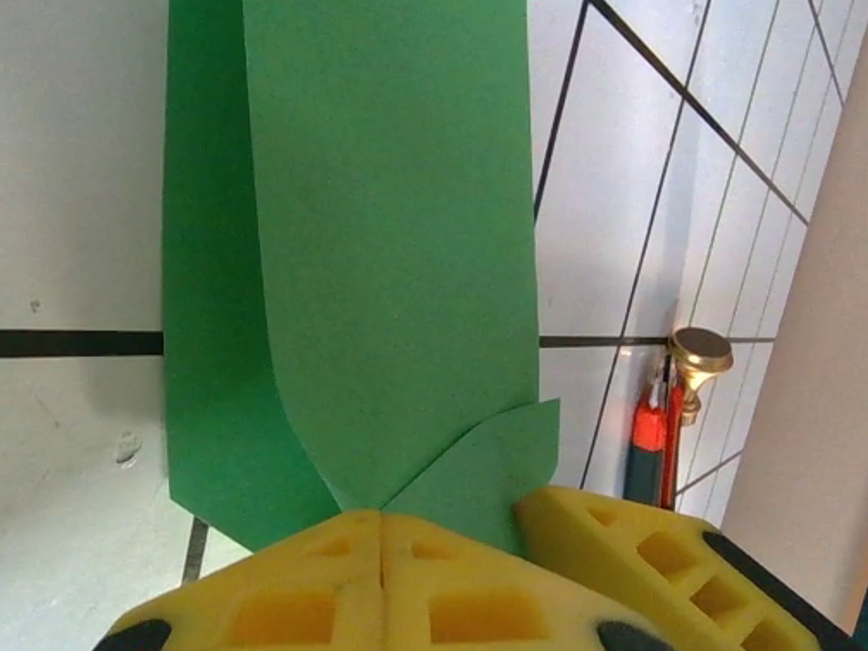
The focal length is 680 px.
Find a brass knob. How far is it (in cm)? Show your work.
Location: (700, 350)
Opposite edges: (681, 377), (731, 367)
Size in the image = √((731 - 681)² + (377 - 367)²) = 51 px
Actual size ≈ 2.2 cm
Distance = focal length × actual size / size in the image = 680 × 2.2 / 51 = 29.3 cm
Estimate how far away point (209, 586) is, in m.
0.070
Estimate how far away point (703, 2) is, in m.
0.256
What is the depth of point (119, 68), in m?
0.093
